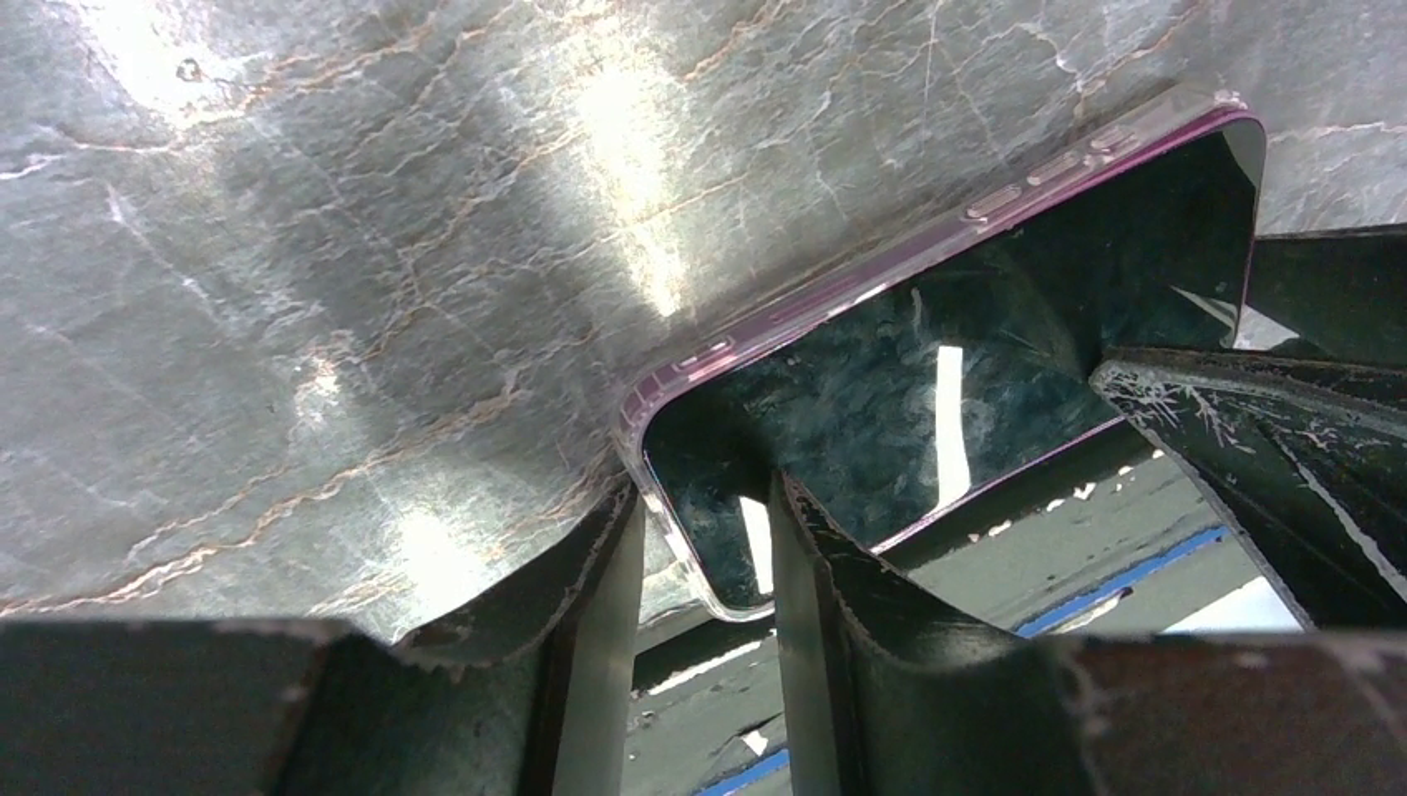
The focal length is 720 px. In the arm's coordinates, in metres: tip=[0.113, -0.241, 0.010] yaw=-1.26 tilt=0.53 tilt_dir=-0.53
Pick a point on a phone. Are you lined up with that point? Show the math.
Phone: pixel (891, 385)
Going straight down, the gripper lands at: (706, 489)
Error right in the image ~ 0.040 m
Error up in the image ~ 0.019 m
Image right, in the arm's axes = (cos(yaw), sin(yaw)) = (cos(-1.26), sin(-1.26)) = (0.306, -0.952)
Image up, in the arm's axes = (-sin(yaw), cos(yaw)) = (0.952, 0.306)
Move = error right * image right + error up * image up = 0.040 * (0.306, -0.952) + 0.019 * (0.952, 0.306) = (0.030, -0.032) m
New position = tip + move = (0.113, -0.241) + (0.030, -0.032) = (0.143, -0.273) m
Length of the move = sqrt(0.030**2 + (-0.032)**2) = 0.044 m
Lined up (within 0.02 m)? 0.044 >= 0.02, so no
